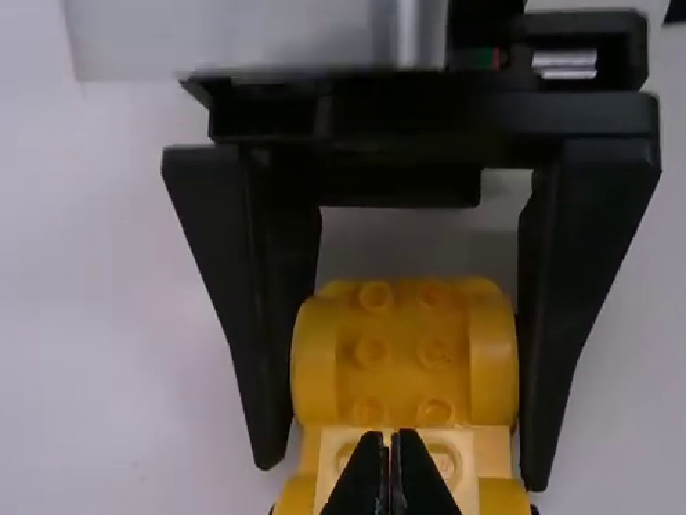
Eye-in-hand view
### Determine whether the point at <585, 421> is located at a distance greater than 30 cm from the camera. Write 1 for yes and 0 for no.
0

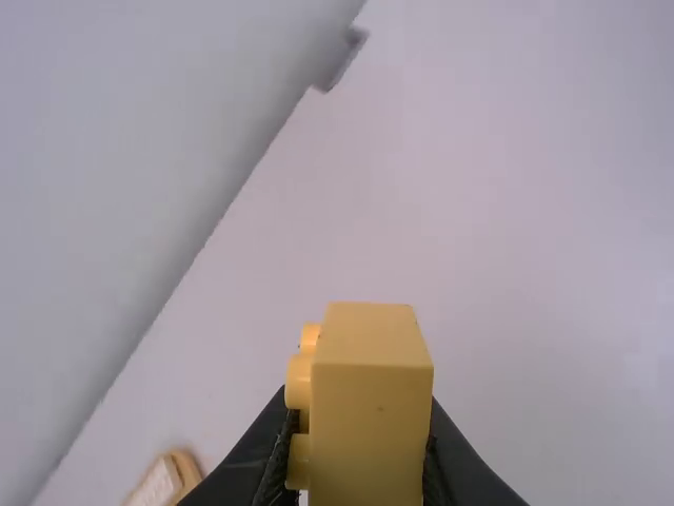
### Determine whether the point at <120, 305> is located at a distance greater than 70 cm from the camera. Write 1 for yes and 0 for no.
0

